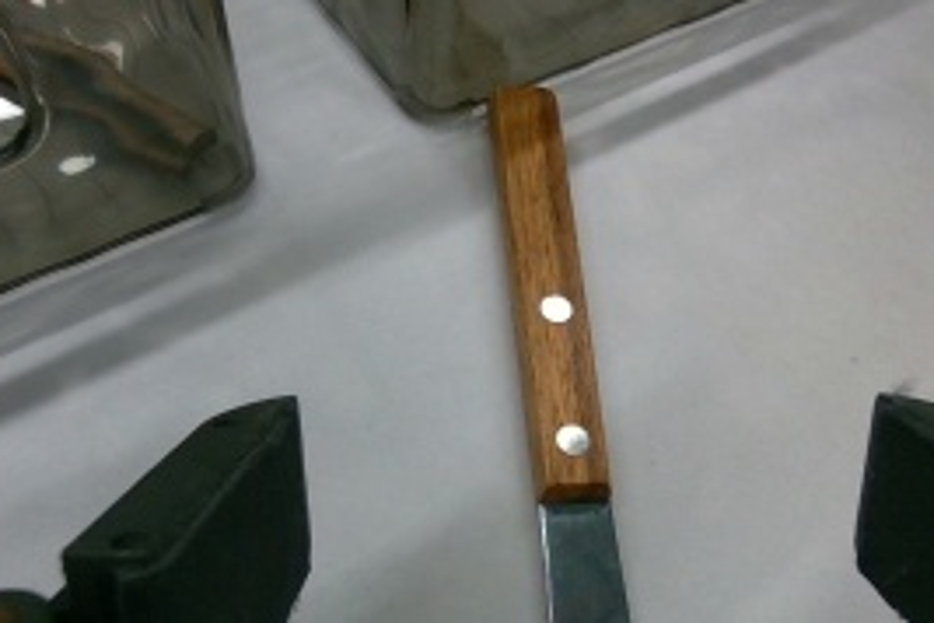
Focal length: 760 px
Measure the width of the wooden handle at (554,327) from the image. Tell me briefly.
About 1.3 cm, judging by the image.
